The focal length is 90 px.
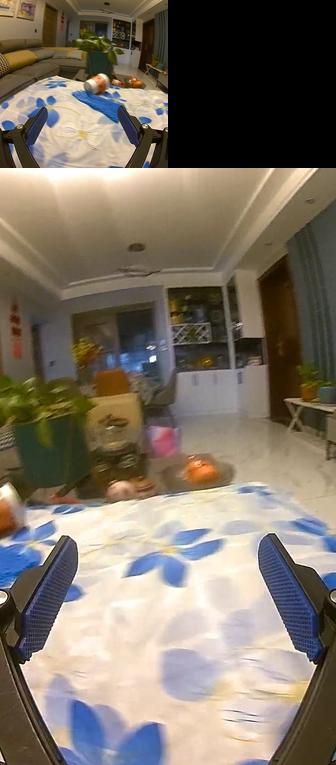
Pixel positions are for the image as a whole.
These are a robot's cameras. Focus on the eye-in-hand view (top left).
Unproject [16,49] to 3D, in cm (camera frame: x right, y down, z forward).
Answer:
(-122.4, -63.7, 126.2)

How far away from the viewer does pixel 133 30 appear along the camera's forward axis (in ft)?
11.843

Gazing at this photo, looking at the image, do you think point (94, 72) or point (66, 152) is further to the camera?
point (94, 72)

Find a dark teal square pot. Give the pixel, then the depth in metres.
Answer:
[98,62], 0.515 metres

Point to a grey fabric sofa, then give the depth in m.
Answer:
(13, 71), 1.015 m

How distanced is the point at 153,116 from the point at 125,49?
15.925ft

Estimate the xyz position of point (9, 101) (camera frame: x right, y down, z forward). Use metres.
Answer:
(-0.235, 0.056, 0.217)

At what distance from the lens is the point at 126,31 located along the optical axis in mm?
3949

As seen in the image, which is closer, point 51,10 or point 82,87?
point 82,87

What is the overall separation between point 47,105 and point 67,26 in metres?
5.125

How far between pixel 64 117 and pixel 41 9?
2.902 meters

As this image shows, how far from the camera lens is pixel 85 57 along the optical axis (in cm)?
195.8

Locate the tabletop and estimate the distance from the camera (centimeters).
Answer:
(81, 137), 16.3 centimeters

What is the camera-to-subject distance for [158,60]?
2.108m

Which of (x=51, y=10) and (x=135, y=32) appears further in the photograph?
(x=135, y=32)

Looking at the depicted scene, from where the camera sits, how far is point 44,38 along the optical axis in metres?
2.409

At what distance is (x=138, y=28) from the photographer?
126.72 inches

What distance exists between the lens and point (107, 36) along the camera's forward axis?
4.342m

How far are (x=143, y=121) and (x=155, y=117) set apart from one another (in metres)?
0.057

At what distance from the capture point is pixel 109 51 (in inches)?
18.47

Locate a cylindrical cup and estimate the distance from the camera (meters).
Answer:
(97, 83), 0.321 meters
